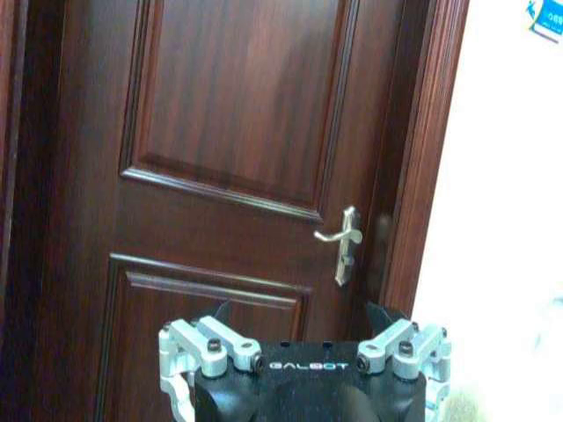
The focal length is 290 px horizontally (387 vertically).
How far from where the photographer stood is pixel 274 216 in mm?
678

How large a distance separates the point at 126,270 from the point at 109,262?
36 millimetres

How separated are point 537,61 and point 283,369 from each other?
855 mm

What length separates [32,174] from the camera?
0.520 meters

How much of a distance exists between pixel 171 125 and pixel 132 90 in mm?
91

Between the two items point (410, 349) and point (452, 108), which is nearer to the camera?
point (410, 349)

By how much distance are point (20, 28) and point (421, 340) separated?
64.4cm

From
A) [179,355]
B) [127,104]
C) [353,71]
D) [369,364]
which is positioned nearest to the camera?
[369,364]

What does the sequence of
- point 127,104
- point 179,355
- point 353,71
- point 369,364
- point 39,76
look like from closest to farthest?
point 369,364 < point 179,355 < point 39,76 < point 127,104 < point 353,71

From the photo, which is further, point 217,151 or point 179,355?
point 217,151

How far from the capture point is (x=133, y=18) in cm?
58.5

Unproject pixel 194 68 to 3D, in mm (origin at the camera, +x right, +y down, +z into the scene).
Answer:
(-197, -232, 619)

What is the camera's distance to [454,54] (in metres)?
0.608

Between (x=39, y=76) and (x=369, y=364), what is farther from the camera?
(x=39, y=76)

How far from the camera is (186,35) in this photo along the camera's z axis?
61.1 centimetres

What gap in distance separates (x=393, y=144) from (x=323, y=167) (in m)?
0.165

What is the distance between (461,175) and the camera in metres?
0.667

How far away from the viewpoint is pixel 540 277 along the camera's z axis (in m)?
0.740

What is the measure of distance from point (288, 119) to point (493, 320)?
62.8 centimetres

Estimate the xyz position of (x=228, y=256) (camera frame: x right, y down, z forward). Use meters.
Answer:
(-0.134, 0.075, 0.666)

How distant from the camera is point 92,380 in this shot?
2.097 feet

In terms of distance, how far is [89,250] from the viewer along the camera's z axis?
61.0cm

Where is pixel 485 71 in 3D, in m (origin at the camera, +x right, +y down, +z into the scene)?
(0.449, -0.239, 0.657)
